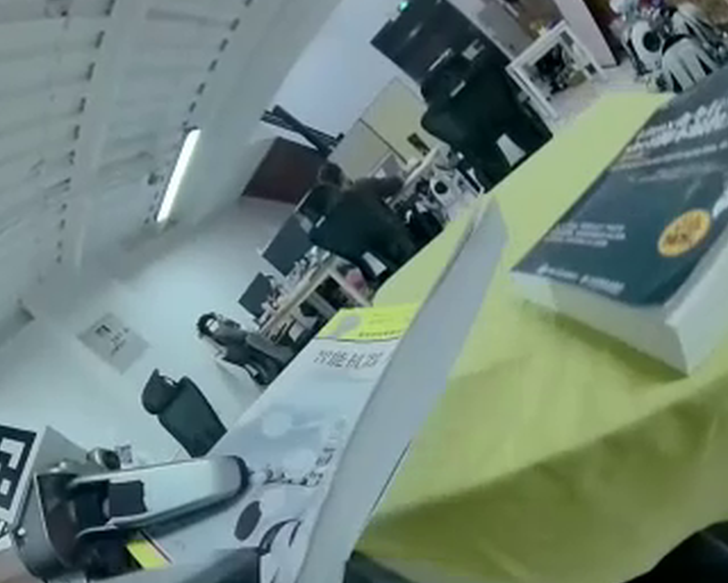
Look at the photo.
Of the two, the spot at 101,201 and the spot at 121,561, which one is farther back? Format: JSON
=> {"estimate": "spot at 101,201"}
Of the two, the spot at 490,121 and the spot at 178,392, which one is farther back? Format: JSON
=> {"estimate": "spot at 490,121"}
Of the two, the spot at 383,237 and the spot at 94,258, which one is farther back? Format: JSON
=> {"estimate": "spot at 94,258"}
